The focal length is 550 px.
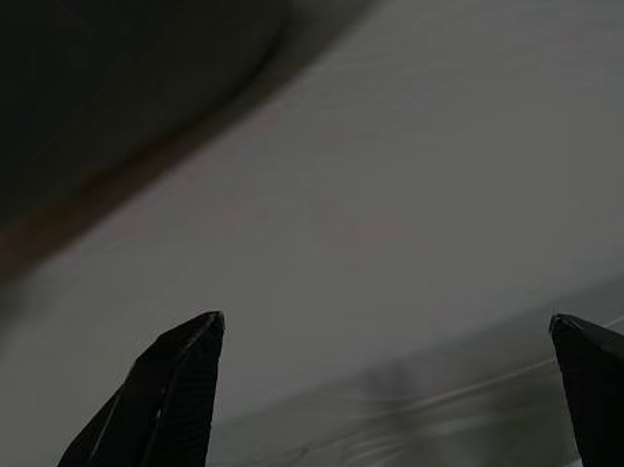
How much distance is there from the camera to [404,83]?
0.341m

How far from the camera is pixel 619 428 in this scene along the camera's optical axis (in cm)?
8.2

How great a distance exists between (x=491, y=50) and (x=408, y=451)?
235mm

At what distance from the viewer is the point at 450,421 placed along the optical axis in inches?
10.43

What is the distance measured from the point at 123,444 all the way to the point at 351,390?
0.624 ft

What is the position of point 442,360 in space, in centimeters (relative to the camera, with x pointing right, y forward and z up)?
(5.9, 24.4, -5.7)

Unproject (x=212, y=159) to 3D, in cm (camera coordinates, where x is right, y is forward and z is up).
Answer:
(-6.5, 36.7, 4.8)

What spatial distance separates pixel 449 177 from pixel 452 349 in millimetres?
94

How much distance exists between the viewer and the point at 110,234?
36.9 centimetres

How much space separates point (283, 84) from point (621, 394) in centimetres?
32.9

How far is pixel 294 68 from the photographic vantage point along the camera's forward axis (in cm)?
37.8

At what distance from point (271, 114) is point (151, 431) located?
1.027ft

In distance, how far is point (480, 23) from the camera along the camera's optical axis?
0.346 m

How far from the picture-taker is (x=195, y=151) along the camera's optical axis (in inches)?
14.89

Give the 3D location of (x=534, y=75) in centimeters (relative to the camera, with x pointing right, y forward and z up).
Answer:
(12.5, 30.6, 8.9)

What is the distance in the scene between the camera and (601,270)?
0.769 feet

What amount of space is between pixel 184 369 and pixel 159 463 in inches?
0.61

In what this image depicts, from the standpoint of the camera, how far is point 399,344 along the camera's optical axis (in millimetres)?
252
